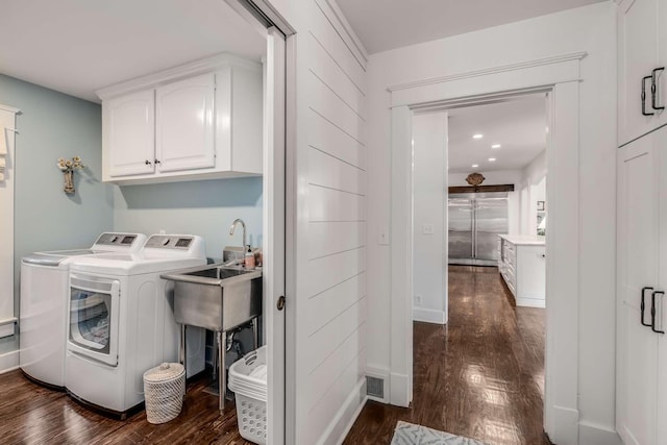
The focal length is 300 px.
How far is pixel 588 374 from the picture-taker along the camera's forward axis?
1.61 meters

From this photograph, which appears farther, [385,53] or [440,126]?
[440,126]

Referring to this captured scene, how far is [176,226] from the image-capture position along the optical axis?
9.13 ft

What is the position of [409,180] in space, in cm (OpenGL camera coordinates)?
(51, 28, -201)

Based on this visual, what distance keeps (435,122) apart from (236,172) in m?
2.57

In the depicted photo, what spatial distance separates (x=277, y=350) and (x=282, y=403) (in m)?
0.24

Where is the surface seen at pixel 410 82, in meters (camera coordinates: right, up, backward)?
(0.51, 0.93, -1.97)

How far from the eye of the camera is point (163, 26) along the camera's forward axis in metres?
1.81

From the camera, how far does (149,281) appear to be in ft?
6.50

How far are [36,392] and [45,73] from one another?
244cm

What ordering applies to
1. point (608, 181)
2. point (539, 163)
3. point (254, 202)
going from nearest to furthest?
point (608, 181) < point (254, 202) < point (539, 163)

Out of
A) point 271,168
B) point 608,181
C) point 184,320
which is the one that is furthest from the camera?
point 184,320

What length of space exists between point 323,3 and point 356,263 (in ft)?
4.74

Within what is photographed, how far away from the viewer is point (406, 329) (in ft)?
6.59

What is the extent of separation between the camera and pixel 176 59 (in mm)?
2197

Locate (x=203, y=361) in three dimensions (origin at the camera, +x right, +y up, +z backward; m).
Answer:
(-1.06, -1.13, -2.43)

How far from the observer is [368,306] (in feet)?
6.90

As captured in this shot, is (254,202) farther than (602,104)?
Yes

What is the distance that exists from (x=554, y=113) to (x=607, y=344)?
1281mm

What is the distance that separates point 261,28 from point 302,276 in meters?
1.05

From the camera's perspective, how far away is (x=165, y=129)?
7.84 feet

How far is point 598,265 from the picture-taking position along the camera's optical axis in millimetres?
1601

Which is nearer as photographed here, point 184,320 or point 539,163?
point 184,320
